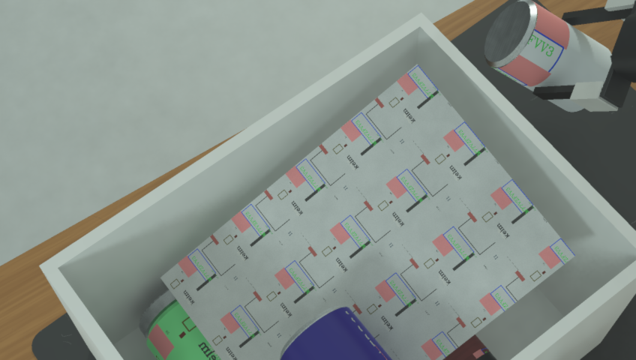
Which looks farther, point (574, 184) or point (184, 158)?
point (184, 158)

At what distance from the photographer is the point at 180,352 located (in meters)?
1.010

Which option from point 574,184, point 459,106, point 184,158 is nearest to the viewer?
point 574,184

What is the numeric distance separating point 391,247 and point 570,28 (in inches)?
11.81

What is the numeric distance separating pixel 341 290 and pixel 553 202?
20.1cm

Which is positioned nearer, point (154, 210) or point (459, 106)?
point (154, 210)

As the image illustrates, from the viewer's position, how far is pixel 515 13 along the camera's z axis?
108.6 centimetres

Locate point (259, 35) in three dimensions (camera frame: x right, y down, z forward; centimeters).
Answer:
(-11.8, -29.0, 224.5)

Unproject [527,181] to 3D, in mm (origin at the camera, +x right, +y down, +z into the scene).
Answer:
(187, 1, 998)

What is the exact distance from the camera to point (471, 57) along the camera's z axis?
1244mm

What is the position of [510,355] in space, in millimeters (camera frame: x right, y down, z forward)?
(187, 171, 1088)

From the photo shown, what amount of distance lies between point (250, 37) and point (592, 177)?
1182 millimetres

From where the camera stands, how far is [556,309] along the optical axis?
3.640ft

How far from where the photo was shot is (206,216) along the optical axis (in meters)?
1.009

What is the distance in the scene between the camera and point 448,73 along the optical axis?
100.6 cm

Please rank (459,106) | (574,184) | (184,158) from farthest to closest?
1. (184,158)
2. (459,106)
3. (574,184)

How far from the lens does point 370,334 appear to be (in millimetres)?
920

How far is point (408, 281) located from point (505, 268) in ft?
0.271

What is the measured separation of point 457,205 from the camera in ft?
3.121

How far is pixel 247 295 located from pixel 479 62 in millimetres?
421

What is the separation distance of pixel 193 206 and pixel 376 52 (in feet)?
0.692

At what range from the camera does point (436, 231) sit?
95.4 cm
